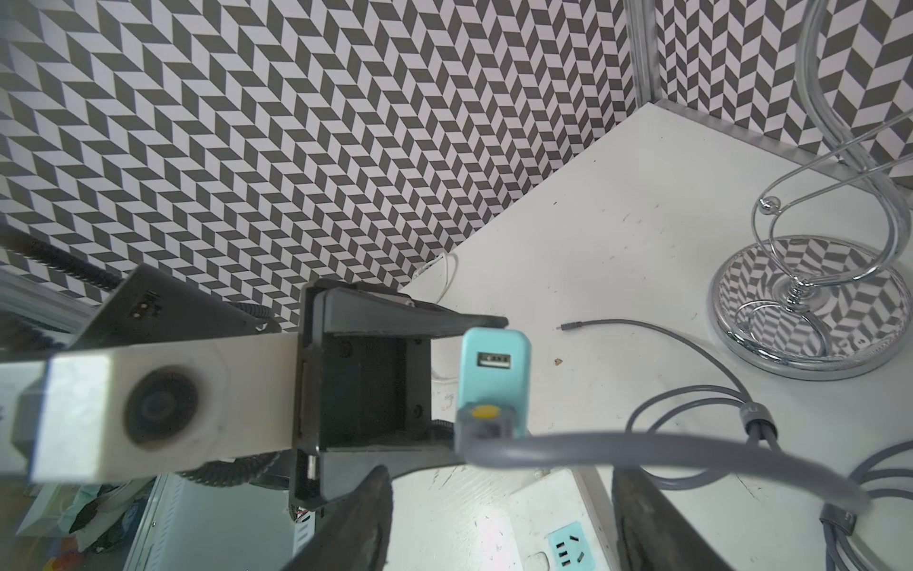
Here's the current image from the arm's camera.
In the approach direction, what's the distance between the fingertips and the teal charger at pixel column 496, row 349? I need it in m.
Roughly 0.031 m.
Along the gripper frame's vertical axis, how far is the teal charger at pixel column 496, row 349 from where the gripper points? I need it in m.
Move 0.022 m up.
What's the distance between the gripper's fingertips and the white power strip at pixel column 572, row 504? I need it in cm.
Close to 3.0 cm.
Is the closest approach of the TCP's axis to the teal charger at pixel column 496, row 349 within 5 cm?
Yes.
